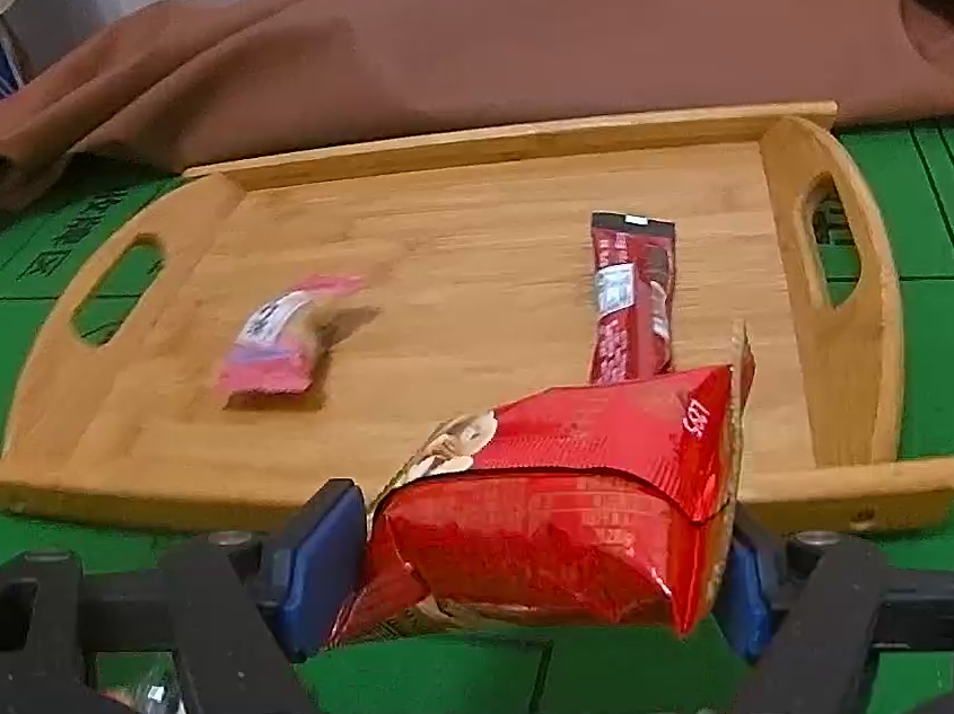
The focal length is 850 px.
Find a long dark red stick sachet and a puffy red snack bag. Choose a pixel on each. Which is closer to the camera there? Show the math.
Long dark red stick sachet: pixel (633, 298), depth ~ 30.8 cm
Puffy red snack bag: pixel (549, 512), depth ~ 11.2 cm
Comparison: 11.2 < 30.8
Answer: puffy red snack bag
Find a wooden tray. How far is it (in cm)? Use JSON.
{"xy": [386, 403], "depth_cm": 31.6}
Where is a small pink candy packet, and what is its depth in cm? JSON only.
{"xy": [283, 349], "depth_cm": 31.5}
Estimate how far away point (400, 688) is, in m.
0.226
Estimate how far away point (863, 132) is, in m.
0.435
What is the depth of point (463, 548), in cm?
11.6
